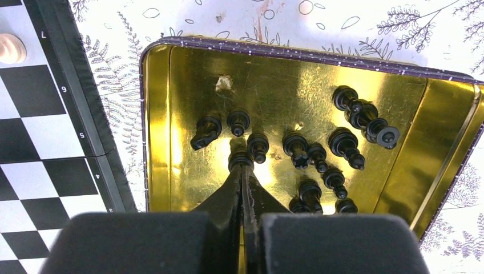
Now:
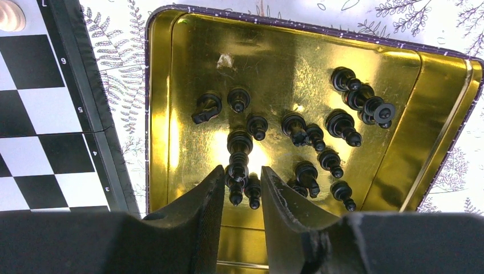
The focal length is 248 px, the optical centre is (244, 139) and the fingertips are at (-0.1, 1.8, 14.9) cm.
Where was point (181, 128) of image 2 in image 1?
[182, 149]
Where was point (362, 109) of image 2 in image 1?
[365, 129]
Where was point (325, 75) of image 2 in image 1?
[326, 94]
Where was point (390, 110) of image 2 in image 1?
[394, 133]
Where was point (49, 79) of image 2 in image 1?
[51, 107]
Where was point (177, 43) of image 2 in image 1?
[175, 67]
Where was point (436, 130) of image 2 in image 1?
[446, 147]
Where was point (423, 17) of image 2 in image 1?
[427, 33]
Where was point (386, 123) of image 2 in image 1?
[390, 145]
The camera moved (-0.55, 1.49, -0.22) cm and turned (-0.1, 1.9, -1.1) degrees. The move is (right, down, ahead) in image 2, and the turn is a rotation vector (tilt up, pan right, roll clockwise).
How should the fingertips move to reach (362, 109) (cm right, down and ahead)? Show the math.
Match in image 1: (365, 129)
Lens distortion: small
Without the rotation = (365, 129) rotated by (0.1, -1.9, 1.1) degrees = (355, 131)
Parallax in y = 131 - 109 = 22 px
Pixels from centre = 131 - 139 = -8 px
Depth = (focal length · move down - pixels from centre · move ahead) / parallax = (248 · 1.49 - (-8) · (-0.22)) / 22 = (369.52 - 1.76) / 22 = 367.76 / 22 = 16.7 cm
Right of the camera = (x - centre x) · depth / focal length = (362 - 244) · 16.7 / 248 = 7.9 cm
Down from the camera = (y - centre y) · depth / focal length = (109 - 139) · 16.7 / 248 = -2.0 cm
Offset = (right, down, depth) - fingertips = (7.9, -2.0, 16.7) - (-0.1, 1.8, 14.9) = (8.0, -3.8, 1.8) cm
Would the fingertips close on that exact spot? no
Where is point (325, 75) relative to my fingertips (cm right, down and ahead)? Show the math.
Match in image 1: (326, 94)
Lens distortion: small
Without the rotation = (326, 94) rotated by (0.1, -1.9, 1.1) degrees = (318, 96)
Parallax in y = 96 - 75 = 21 px
Pixels from centre = 96 - 139 = -43 px
Depth = (focal length · move down - pixels from centre · move ahead) / parallax = (248 · 1.49 - (-43) · (-0.22)) / 21 = (369.52 - 9.46) / 21 = 360.06 / 21 = 17.1 cm
Right of the camera = (x - centre x) · depth / focal length = (325 - 244) · 17.1 / 248 = 5.6 cm
Down from the camera = (y - centre y) · depth / focal length = (75 - 139) · 17.1 / 248 = -4.4 cm
Offset = (right, down, depth) - fingertips = (5.6, -4.4, 17.1) - (-0.1, 1.8, 14.9) = (5.7, -6.2, 2.2) cm
Would the fingertips close on that exact spot? no
